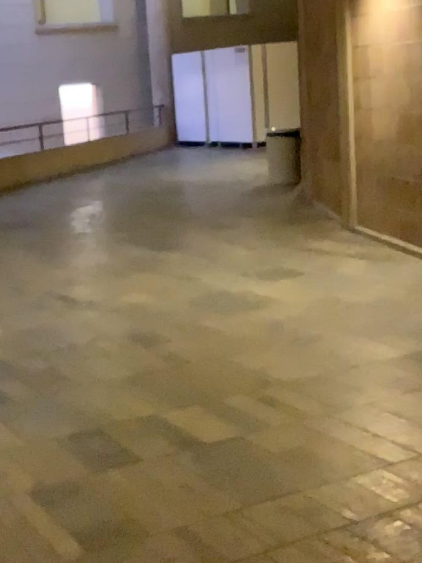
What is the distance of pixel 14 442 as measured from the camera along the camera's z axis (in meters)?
4.15

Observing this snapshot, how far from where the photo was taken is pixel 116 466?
3.86 meters

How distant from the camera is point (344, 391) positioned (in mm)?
4577

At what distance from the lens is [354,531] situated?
3.24 metres

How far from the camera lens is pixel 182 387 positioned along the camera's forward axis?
477 cm

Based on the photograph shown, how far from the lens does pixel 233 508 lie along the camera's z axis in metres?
3.45
